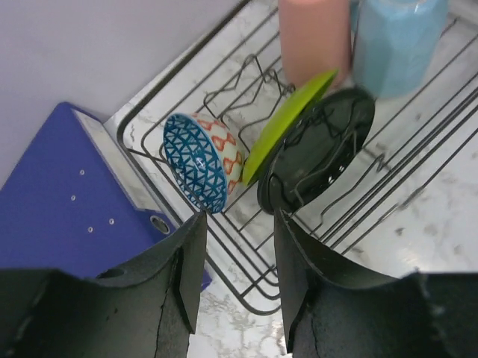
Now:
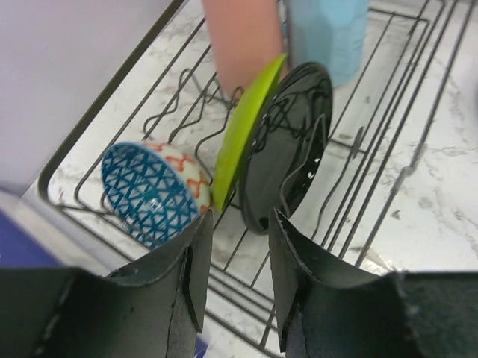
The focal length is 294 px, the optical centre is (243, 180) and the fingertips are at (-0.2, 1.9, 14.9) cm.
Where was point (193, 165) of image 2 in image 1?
[232, 146]
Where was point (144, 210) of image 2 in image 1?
[190, 165]
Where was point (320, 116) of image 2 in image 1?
[352, 132]
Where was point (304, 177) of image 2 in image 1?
[322, 180]
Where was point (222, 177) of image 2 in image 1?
[250, 164]
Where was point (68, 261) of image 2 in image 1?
[128, 190]
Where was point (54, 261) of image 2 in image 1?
[120, 188]
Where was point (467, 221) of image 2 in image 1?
[463, 258]
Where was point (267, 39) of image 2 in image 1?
[330, 45]
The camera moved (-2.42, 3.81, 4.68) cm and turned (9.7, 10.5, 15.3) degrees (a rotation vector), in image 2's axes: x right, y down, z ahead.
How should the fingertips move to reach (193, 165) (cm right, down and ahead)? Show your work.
Match in image 1: (232, 146)
Lens distortion: small
Without the rotation = (232, 146) rotated by (-9.7, -10.5, -15.3) degrees = (176, 207)
Disparity in y = 207 - 165 = 42 px
Pixels from centre = 207 - 180 = 27 px
Depth = (focal length * move down - pixels from centre * move ahead) / disparity = (294 * 3.81 - 27 * 4.68) / 42 = (1120.14 - 126.36) / 42 = 993.78 / 42 = 23.7 cm
Right of the camera = (x - centre x) * depth / focal length = (193 - 243) * 23.7 / 294 = -4.0 cm
Down from the camera = (y - centre y) * depth / focal length = (165 - 180) * 23.7 / 294 = -1.2 cm
From the fingertips = (right, down, depth) - fingertips = (-4.0, -1.2, 23.7) - (-0.2, 1.9, 14.9) = (-3.8, -3.1, 8.8) cm
Is that point where the fingertips would close? no
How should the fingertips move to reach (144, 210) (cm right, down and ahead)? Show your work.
Match in image 1: (190, 165)
Lens distortion: small
Without the rotation = (190, 165) rotated by (-9.7, -10.5, -15.3) degrees = (136, 238)
Disparity in y = 238 - 210 = 28 px
Pixels from centre = 238 - 180 = 58 px
Depth = (focal length * move down - pixels from centre * move ahead) / disparity = (294 * 3.81 - 58 * 4.68) / 28 = (1120.14 - 271.44) / 28 = 848.7 / 28 = 30.3 cm
Right of the camera = (x - centre x) * depth / focal length = (144 - 243) * 30.3 / 294 = -10.2 cm
Down from the camera = (y - centre y) * depth / focal length = (210 - 180) * 30.3 / 294 = 3.1 cm
From the fingertips = (right, down, depth) - fingertips = (-10.2, 3.1, 30.3) - (-0.2, 1.9, 14.9) = (-10.0, 1.2, 15.4) cm
Is that point where the fingertips would close? no
